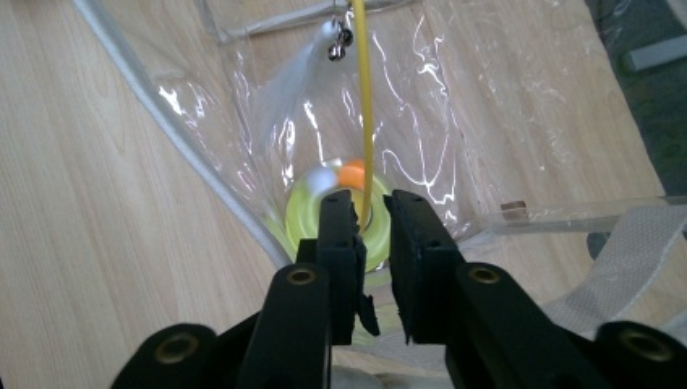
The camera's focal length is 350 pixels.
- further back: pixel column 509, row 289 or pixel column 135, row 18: pixel column 135, row 18
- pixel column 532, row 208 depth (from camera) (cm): 34
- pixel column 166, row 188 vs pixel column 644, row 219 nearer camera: pixel column 644, row 219
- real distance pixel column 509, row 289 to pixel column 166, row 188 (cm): 28
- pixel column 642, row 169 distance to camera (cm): 36
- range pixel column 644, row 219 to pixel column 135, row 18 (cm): 38
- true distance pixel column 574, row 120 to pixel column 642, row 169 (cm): 9
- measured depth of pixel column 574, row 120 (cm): 35
